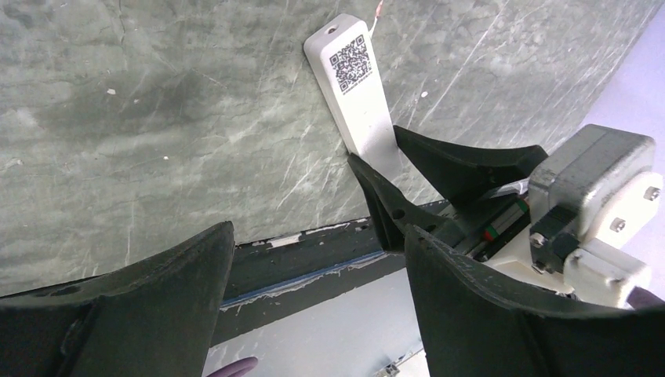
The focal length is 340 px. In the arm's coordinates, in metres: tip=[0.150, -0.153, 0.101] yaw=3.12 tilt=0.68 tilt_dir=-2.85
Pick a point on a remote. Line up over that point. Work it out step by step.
Remote: pixel (356, 87)
Spot straight below the gripper: (228, 139)
Gap right in the picture ~ 0.080 m
Gap up in the picture ~ 0.022 m
Picture right, in the arm's axes = (cos(yaw), sin(yaw)) = (cos(3.12), sin(3.12)) = (-1.000, 0.022)
Picture up, in the arm's axes = (-sin(yaw), cos(yaw)) = (-0.022, -1.000)
Move = gap right * picture right + gap up * picture up = 0.080 * (-1.000, 0.022) + 0.022 * (-0.022, -1.000) = (-0.080, -0.020) m
Target = tip + move = (0.150, -0.153) + (-0.080, -0.020) = (0.070, -0.173) m
Length of the move = sqrt((-0.080)**2 + (-0.020)**2) = 0.082 m
Lined up before moving (within 0.02 m)? 0.082 >= 0.02, so no
